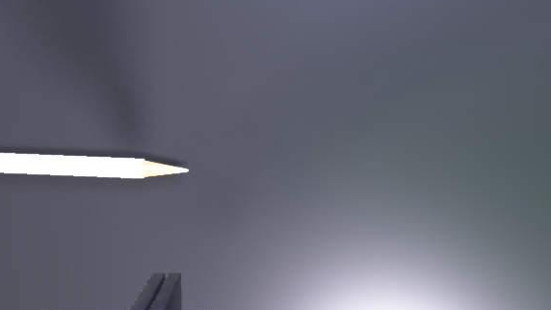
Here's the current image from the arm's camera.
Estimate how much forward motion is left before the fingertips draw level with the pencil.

7.6 centimetres.

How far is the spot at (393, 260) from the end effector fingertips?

11.9 centimetres.

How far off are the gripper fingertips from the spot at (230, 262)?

8.4 centimetres.

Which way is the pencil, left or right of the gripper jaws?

Left.

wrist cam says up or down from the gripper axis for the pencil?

Up.

